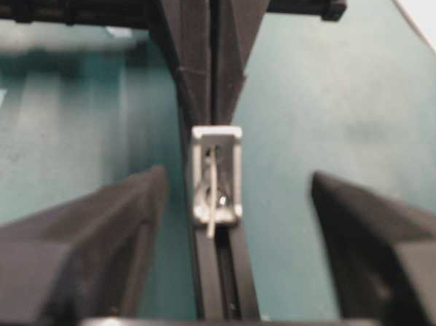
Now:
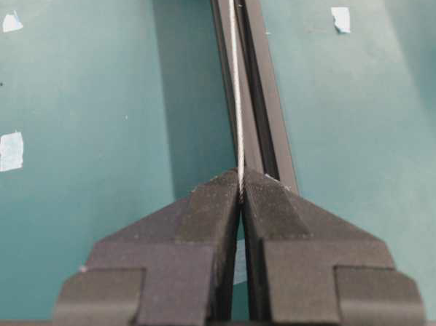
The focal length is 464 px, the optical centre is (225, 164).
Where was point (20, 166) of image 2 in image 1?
out of view
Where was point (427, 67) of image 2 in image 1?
out of view
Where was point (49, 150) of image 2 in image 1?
out of view
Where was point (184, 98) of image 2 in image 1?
out of view
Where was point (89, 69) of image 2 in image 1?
out of view
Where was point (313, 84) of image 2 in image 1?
out of view
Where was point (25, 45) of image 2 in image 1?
out of view
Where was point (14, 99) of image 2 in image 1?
out of view
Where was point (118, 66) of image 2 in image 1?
out of view
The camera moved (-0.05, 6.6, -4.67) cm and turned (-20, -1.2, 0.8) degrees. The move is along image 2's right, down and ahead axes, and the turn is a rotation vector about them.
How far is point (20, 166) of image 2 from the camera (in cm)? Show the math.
Match in image 1: out of view, so can't triangulate
Depth ≈ 20.9 cm
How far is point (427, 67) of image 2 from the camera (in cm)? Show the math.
Match in image 1: out of view, so can't triangulate
Depth ≈ 26.0 cm
